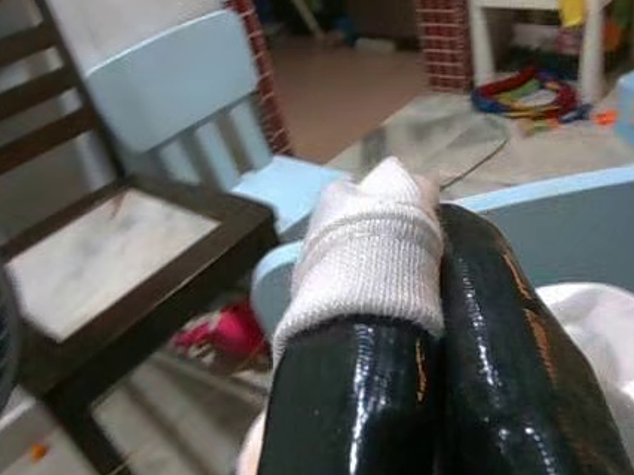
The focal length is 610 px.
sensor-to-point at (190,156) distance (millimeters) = 1303
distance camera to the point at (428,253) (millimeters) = 71
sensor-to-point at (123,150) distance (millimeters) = 1222
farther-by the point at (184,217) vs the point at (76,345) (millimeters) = 190
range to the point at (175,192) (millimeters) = 1073
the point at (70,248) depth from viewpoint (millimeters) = 1001
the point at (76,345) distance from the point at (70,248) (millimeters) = 241
